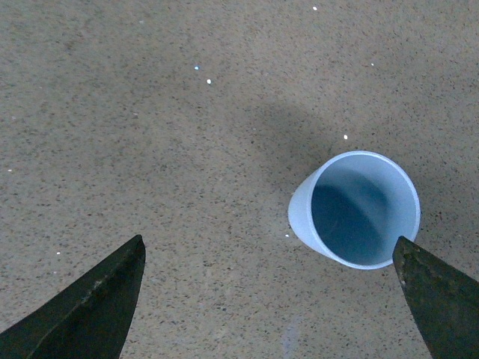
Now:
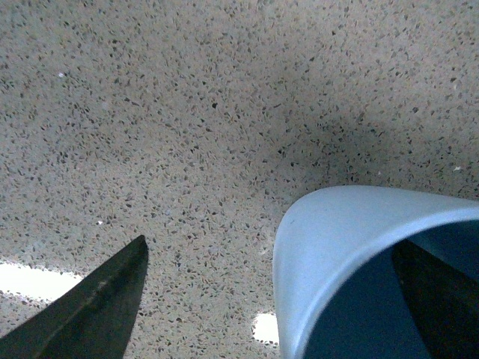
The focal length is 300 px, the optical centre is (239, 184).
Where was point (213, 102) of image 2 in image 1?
[252, 141]
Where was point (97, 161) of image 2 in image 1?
[185, 170]
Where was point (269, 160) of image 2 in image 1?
[282, 172]
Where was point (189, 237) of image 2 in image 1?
[237, 215]
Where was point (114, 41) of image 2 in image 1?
[198, 107]
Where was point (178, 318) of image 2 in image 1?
[229, 266]
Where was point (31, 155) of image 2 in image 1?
[145, 166]
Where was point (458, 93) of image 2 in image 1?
[377, 140]
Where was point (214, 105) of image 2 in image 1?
[252, 142]
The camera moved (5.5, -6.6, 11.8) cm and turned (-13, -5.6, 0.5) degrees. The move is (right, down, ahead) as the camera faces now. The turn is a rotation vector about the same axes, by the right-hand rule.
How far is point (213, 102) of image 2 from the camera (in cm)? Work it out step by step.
Match in image 1: (252, 141)
Lens distortion: small
Corrected for the turn = (252, 141) rotated by (13, 5.6, -0.5) degrees = (283, 67)
Parallax in x = 283 - 213 = 70 px
Pixels from centre = 283 - 239 = 44 px
Depth = (focal length · move right - pixels from centre · move ahead) / parallax = (300 · 5.5 - 44 · 11.8) / 70 = (1650 - 519.2) / 70 = 1130.8 / 70 = 16.2 cm
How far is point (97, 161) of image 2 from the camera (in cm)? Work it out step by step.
Match in image 1: (185, 170)
Lens distortion: small
Corrected for the turn = (185, 170) rotated by (13, 5.6, -0.5) degrees = (213, 101)
Parallax in x = 213 - 97 = 116 px
Pixels from centre = 213 - 239 = -26 px
Depth = (focal length · move right - pixels from centre · move ahead) / parallax = (300 · 5.5 - (-26) · 11.8) / 116 = (1650 - (-306.8)) / 116 = 1956.8 / 116 = 16.9 cm
